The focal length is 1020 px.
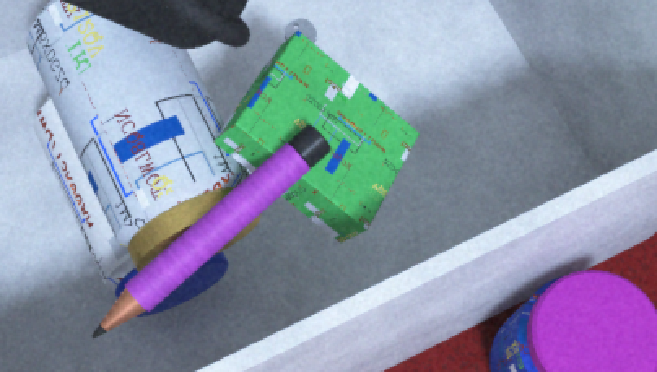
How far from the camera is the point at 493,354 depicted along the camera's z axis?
1.985ft

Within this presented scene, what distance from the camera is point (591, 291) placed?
53.8cm

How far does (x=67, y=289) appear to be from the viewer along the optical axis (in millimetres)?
615

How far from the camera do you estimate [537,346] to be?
0.526 metres

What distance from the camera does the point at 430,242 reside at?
0.640 metres

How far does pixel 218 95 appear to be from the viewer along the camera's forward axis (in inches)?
26.24

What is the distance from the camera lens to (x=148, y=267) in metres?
0.473

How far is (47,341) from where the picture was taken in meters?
0.603
